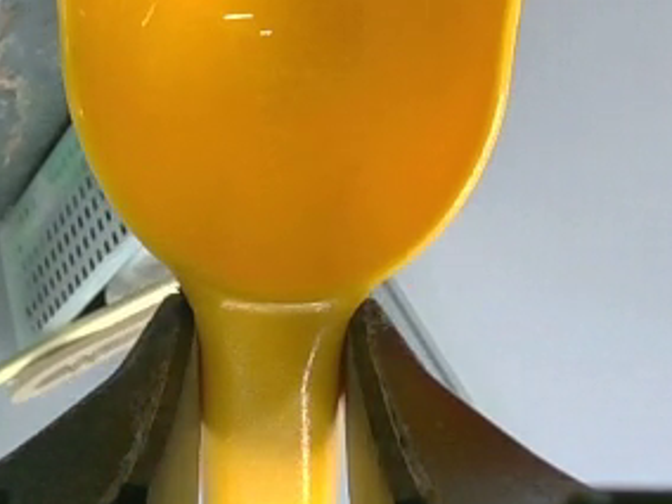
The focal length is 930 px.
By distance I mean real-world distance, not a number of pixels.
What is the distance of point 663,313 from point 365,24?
66.9cm

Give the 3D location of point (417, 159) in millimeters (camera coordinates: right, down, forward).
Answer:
(11, -12, 120)

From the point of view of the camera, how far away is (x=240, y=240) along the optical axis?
12.4cm

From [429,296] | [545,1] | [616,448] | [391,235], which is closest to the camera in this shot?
[391,235]

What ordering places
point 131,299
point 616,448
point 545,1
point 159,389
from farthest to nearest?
point 616,448 > point 545,1 > point 131,299 > point 159,389

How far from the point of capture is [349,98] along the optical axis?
0.117 meters

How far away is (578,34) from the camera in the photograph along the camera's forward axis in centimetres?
70.6

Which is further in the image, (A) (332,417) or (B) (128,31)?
(A) (332,417)

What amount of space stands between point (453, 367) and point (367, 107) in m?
0.773

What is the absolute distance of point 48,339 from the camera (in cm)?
53.4

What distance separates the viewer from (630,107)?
0.699m

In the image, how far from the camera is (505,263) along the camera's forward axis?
807mm

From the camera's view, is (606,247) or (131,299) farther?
(606,247)

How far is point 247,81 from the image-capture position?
11.6cm

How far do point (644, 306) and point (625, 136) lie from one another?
13.5 centimetres

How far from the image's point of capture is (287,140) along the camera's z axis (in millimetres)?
119

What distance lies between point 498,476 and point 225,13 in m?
0.064

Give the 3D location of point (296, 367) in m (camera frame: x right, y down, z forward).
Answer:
(-0.006, 0.016, 0.133)

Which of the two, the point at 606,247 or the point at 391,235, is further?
the point at 606,247

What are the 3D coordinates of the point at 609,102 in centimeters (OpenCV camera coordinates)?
(20.8, -11.5, 70.8)

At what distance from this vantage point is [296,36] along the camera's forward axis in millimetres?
113

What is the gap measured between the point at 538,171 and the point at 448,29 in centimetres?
66.7

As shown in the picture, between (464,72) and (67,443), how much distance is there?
6.5 cm
